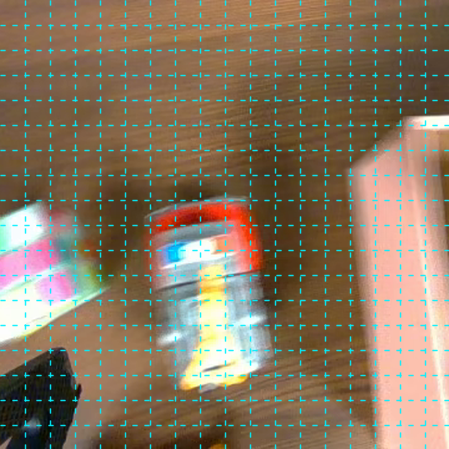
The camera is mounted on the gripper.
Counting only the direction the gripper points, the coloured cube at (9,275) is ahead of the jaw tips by 4.1 inches.
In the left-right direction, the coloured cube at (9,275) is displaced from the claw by 5.3 inches to the left.
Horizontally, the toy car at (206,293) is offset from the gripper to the left.
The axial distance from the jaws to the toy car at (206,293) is 3.7 inches.
